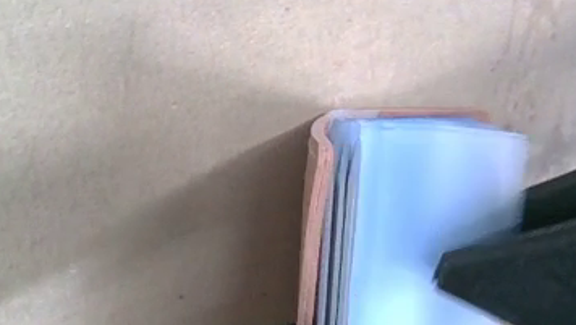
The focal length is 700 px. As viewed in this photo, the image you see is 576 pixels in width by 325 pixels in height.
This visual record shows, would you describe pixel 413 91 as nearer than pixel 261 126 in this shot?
No

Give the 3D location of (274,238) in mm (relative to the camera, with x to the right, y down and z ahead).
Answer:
(-4, 23, 210)

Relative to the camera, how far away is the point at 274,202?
20.8 cm

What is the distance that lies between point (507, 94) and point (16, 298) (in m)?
0.19

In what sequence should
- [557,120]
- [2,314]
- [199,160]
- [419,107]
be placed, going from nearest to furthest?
[2,314], [199,160], [419,107], [557,120]

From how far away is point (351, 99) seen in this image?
0.721ft

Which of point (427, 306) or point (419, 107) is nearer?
point (427, 306)

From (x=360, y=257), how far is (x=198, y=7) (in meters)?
0.09

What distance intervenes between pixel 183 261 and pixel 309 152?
0.150 ft

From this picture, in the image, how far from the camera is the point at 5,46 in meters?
0.16

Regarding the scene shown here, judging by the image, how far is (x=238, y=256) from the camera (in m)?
0.20

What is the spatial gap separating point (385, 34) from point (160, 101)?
3.21 inches

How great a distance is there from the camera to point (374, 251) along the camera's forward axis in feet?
0.69

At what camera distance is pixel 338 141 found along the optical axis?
0.20 metres

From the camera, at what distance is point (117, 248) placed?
0.18 meters

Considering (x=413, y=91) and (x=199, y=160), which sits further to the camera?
(x=413, y=91)

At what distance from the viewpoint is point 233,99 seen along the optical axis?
0.19m

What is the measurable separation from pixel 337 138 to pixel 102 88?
65 mm

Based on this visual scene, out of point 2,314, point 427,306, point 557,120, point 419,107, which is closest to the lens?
point 2,314

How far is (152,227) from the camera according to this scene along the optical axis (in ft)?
0.60

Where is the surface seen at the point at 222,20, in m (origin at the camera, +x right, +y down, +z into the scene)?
(-0.017, -0.037, 0.188)

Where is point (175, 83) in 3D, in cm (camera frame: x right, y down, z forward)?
(-2.8, -2.0, 18.2)

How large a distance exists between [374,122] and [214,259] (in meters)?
0.06
